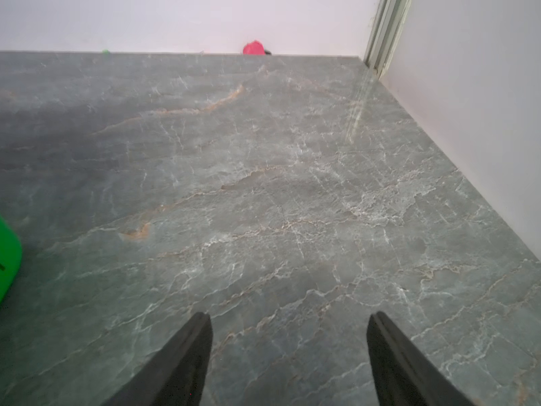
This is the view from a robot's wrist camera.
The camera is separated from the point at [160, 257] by 16 cm.
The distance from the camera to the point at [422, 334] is 14 cm.
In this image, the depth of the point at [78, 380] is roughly 12 cm.
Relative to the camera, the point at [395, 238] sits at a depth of 18 cm.
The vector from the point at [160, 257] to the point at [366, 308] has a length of 14 cm.
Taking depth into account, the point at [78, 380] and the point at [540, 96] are 42 cm apart.
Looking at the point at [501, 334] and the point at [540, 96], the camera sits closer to the point at [501, 334].
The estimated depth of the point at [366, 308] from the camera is 15 cm.
